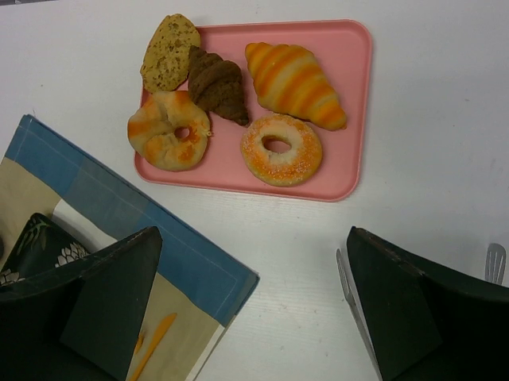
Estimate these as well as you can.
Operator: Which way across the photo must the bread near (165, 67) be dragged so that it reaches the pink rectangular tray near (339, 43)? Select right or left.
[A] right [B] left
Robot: [A] right
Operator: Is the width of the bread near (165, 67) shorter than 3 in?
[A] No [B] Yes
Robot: [B] Yes
